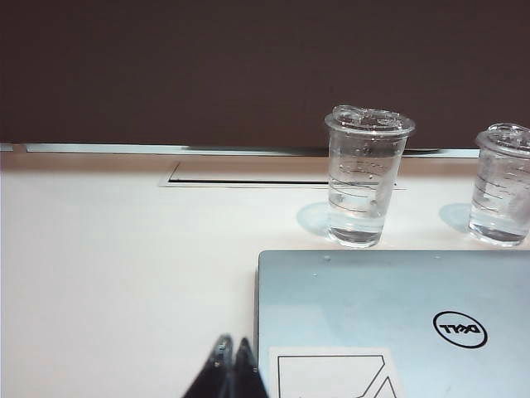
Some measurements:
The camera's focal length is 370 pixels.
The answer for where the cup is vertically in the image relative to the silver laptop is up.
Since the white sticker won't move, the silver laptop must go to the left in the image to meet it.
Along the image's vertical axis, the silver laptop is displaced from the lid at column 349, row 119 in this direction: down.
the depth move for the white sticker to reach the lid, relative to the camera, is farther
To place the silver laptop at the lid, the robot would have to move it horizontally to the left in the image.
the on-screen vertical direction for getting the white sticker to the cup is up
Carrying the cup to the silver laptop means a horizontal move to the right in the frame.
